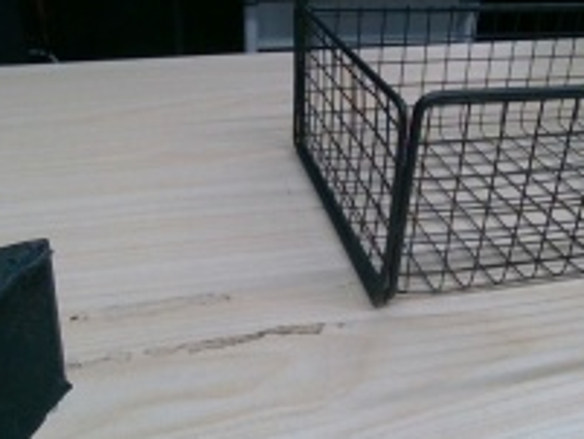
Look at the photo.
(1) Which is at less depth: the spot at pixel <190, 62> or the spot at pixel <297, 167>?
Solution: the spot at pixel <297, 167>
(2) Has the spot at pixel <204, 332> got more than 30 cm of space between it and the camera?
Solution: no
(3) What is the distance between the spot at pixel <74, 239> and the spot at pixel <94, 1>, measured point to point? Report lengths in cm.
Solution: approximately 181.6 cm
(4) Which of the spot at pixel <94, 1> or the spot at pixel <74, 239> is the shorter distance from the camera?
Solution: the spot at pixel <74, 239>
(5) From the camera, how far is the spot at pixel <21, 117>? Report lengths in cm.
Solution: approximately 39.5 cm
(6) Determine the distance from the spot at pixel <190, 62> to the spot at pixel <21, 117>. Report lengths in cm.
Solution: approximately 14.7 cm
(7) Let me know the depth of the spot at pixel <230, 15>. Report lengths in cm.
Solution: approximately 195.8 cm
